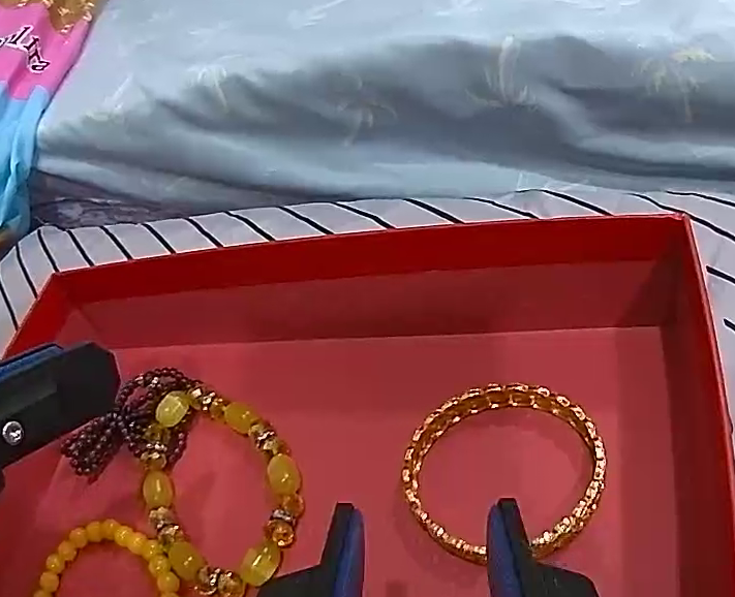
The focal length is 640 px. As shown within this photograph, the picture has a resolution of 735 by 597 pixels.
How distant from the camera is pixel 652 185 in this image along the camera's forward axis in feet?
1.046

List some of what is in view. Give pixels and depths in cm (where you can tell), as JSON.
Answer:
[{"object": "amber bead bracelet", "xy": [219, 494]}, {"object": "red tray", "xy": [715, 458], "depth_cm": 12.5}]

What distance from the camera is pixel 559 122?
1.045 feet

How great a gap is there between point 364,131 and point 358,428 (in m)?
0.208

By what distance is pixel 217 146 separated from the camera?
1.293ft

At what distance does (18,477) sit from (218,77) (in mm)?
258

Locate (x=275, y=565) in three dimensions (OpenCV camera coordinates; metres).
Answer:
(-0.029, 0.079, 0.179)

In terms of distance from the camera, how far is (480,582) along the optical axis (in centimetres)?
16.0

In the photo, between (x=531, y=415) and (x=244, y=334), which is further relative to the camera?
(x=244, y=334)

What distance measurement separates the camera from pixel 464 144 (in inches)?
13.72

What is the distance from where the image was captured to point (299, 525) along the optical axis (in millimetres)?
189

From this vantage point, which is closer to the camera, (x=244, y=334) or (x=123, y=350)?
(x=244, y=334)

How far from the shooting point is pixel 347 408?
0.214m

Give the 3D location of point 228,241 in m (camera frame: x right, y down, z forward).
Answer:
(-0.067, -0.028, 0.304)

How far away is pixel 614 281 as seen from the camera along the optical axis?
0.187m

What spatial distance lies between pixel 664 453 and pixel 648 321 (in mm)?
48

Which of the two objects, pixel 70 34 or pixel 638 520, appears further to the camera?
pixel 70 34

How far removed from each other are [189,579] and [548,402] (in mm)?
125
